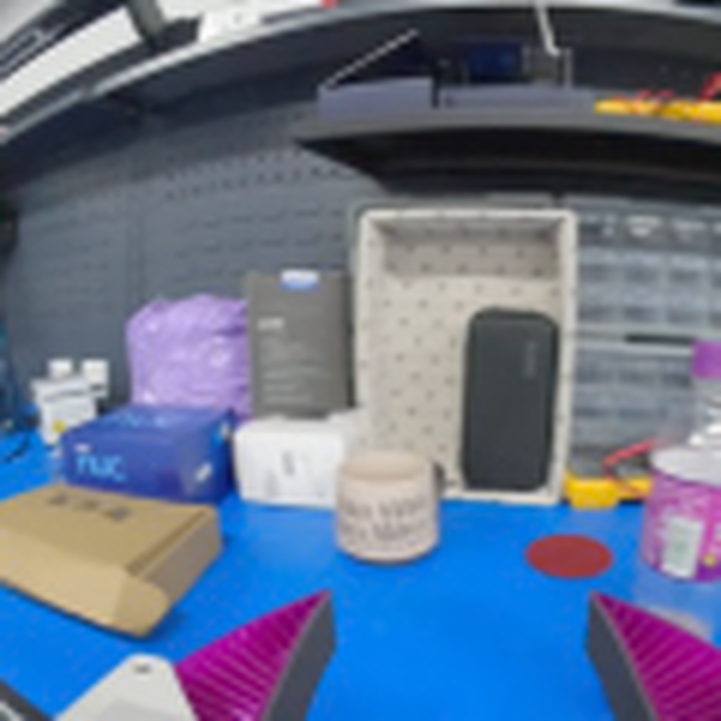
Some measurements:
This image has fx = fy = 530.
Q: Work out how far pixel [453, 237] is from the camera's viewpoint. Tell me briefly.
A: Approximately 65.2 cm.
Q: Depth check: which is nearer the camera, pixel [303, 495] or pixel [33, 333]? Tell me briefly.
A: pixel [303, 495]
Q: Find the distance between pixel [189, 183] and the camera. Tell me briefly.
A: 98.8 cm.
